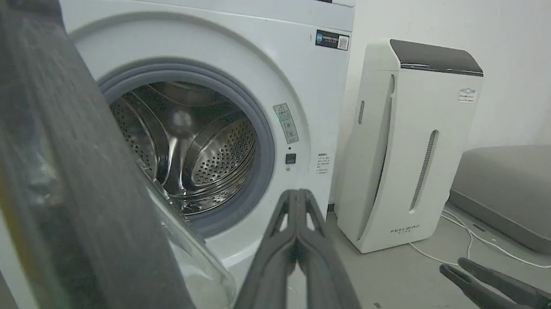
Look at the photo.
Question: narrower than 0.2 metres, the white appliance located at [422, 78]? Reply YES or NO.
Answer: NO.

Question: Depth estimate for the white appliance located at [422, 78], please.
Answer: Roughly 73 centimetres from the viewpoint.

